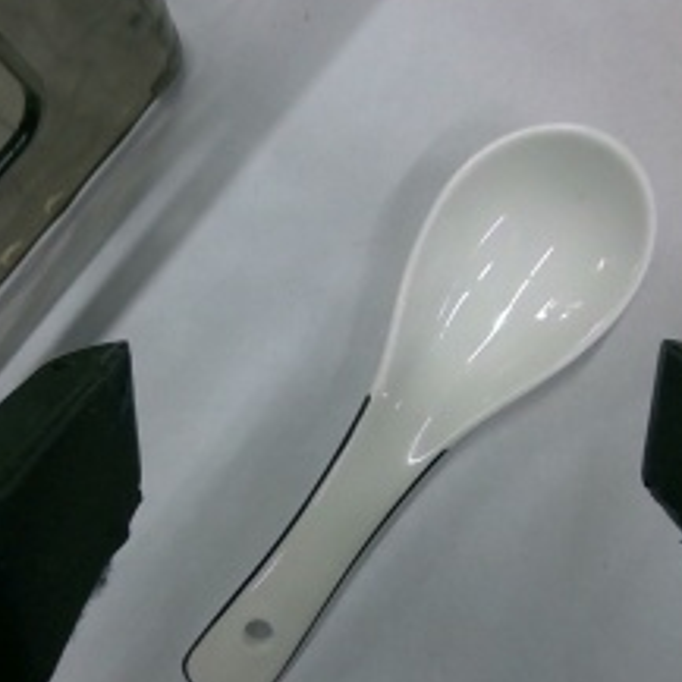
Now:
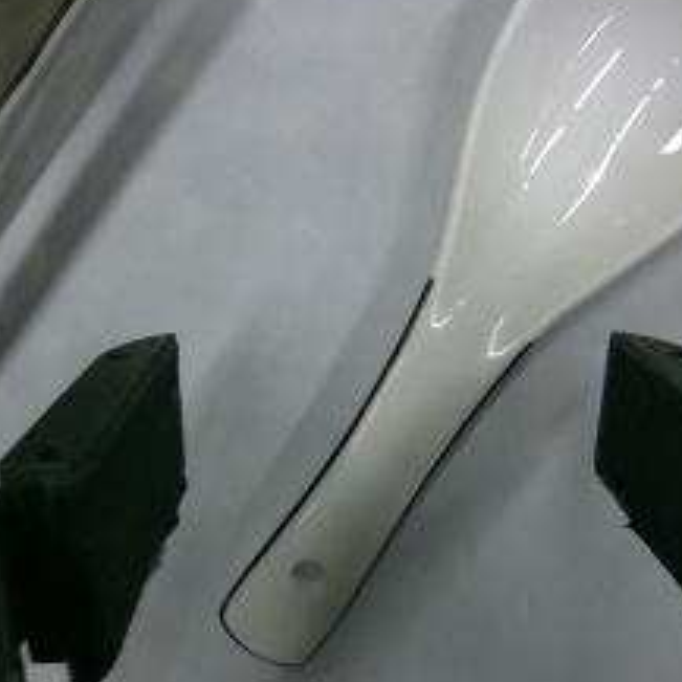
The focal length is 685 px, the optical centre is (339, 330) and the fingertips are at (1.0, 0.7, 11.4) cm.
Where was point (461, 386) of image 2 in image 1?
[388, 483]
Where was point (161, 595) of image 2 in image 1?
[134, 646]
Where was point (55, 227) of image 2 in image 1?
[71, 334]
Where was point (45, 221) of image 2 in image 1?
[65, 329]
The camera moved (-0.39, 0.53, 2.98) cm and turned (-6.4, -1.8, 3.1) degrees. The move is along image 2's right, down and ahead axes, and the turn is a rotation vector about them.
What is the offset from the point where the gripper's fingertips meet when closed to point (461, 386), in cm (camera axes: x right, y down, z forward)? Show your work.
Match in image 1: (388, 483)
Lens distortion: small
Corrected for the turn = (388, 483) rotated by (6.4, 1.8, -3.1) degrees = (415, 401)
Disparity in x = 415 − 461 = -46 px
Pixels from centre = 415 − 339 = 76 px
Depth = (focal length × move right − pixels from centre × move ahead) / disparity = (685 × (-0.39) − 76 × 2.98) / (-46) = (-267.15 − 226.48) / (-46) = -493.63 / (-46) = 10.7 cm
Right of the camera = (x − centre x) × depth / focal length = (461 − 339) × 10.7 / 685 = 1.9 cm
Down from the camera = (y − centre y) × depth / focal length = (386 − 330) × 10.7 / 685 = 0.9 cm
From the fingertips = (right, down, depth) − fingertips = (1.9, 0.9, 10.7) − (1.0, 0.7, 11.4) = (0.9, 0.2, -0.7) cm
Between the fingers? yes
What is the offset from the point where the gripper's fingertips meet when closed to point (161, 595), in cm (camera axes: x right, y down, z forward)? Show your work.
Match in image 1: (134, 646)
Lens distortion: small
Corrected for the turn = (134, 646) rotated by (6.4, 1.8, -3.1) degrees = (180, 565)
Disparity in y = 565 − 595 = -30 px
Pixels from centre = 565 − 330 = 235 px
Depth = (focal length × move down − pixels from centre × move ahead) / disparity = (685 × 0.53 − 235 × 2.98) / (-30) = (363.05 − 700.3) / (-30) = -337.25 / (-30) = 11.2 cm
Right of the camera = (x − centre x) × depth / focal length = (161 − 339) × 11.2 / 685 = -2.9 cm
Down from the camera = (y − centre y) × depth / focal length = (595 − 330) × 11.2 / 685 = 4.3 cm
From the fingertips = (right, down, depth) − fingertips = (-2.9, 4.3, 11.2) − (1.0, 0.7, 11.4) = (-3.9, 3.6, -0.2) cm
Between the fingers? no
